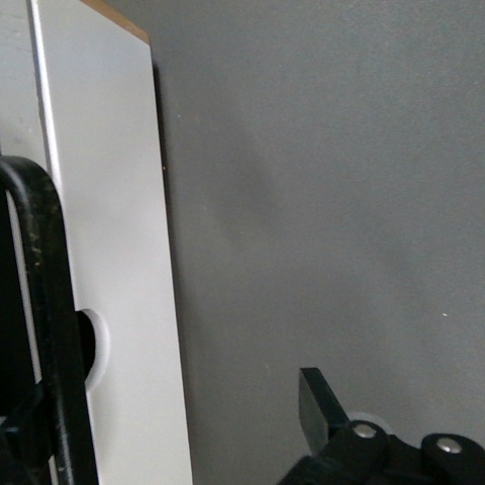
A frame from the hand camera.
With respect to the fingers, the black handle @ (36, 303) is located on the left.
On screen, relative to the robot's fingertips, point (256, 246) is higher.
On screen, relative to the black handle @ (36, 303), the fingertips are lower.
